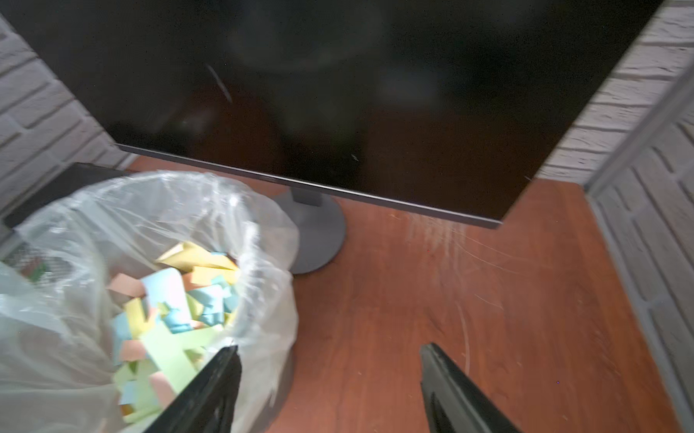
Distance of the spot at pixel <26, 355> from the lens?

20.9cm

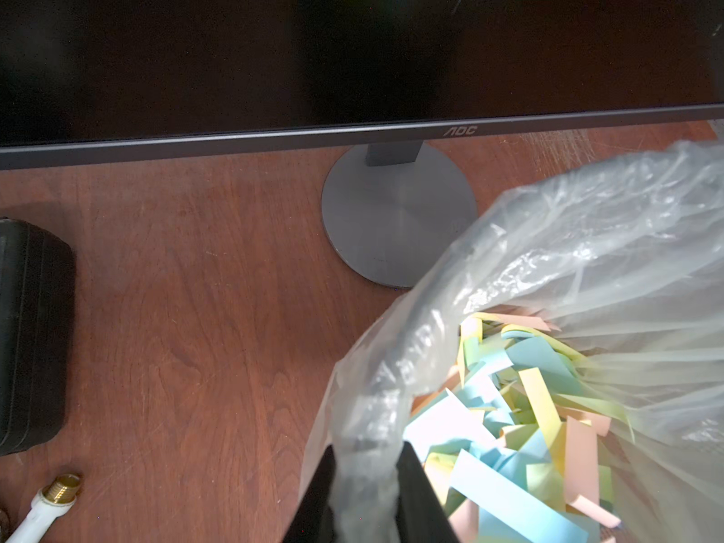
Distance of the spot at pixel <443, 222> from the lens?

36.0cm

